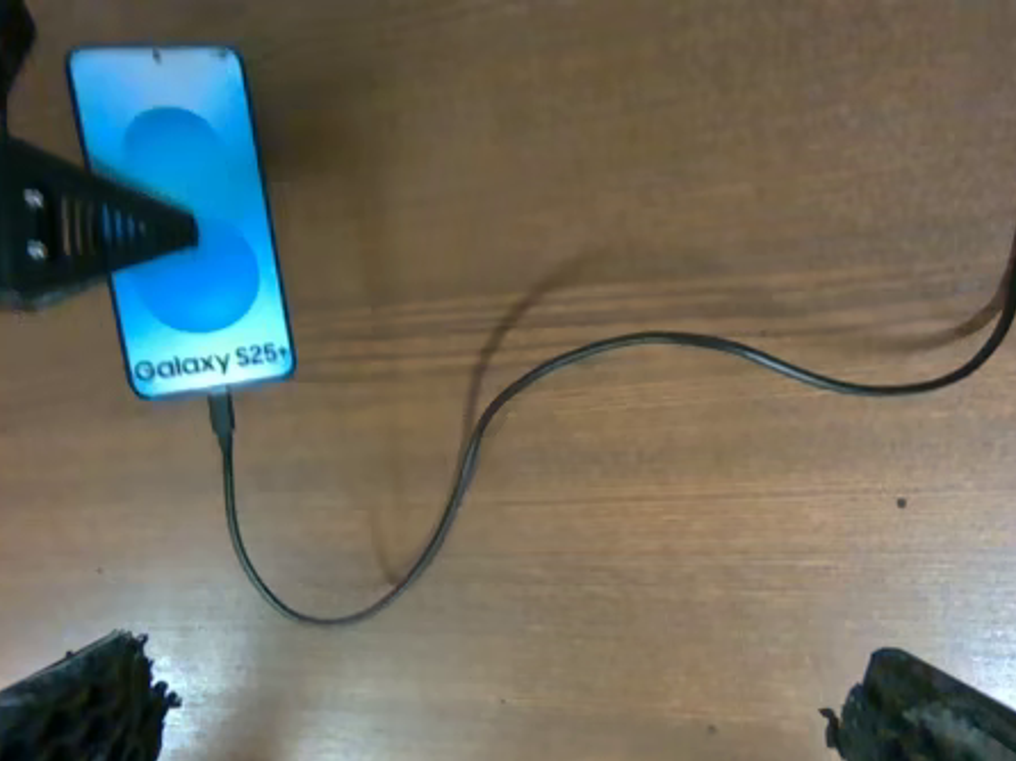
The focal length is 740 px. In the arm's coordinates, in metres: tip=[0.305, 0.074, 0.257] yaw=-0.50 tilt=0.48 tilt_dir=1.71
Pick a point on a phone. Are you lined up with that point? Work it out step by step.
Phone: pixel (160, 94)
Spot straight below the gripper: (681, 456)
Error right in the image ~ -0.231 m
Error up in the image ~ 0.167 m
Image right, in the arm's axes = (cos(yaw), sin(yaw)) = (cos(-0.50), sin(-0.50)) = (0.878, -0.479)
Image up, in the arm's axes = (-sin(yaw), cos(yaw)) = (0.479, 0.878)
Move = error right * image right + error up * image up = -0.231 * (0.878, -0.479) + 0.167 * (0.479, 0.878) = (-0.123, 0.257) m
Target = tip + move = (0.305, 0.074) + (-0.123, 0.257) = (0.182, 0.331) m
Length of the move = sqrt((-0.123)**2 + 0.257**2) = 0.285 m
Lined up (within 0.02 m)? 0.285 >= 0.02, so no
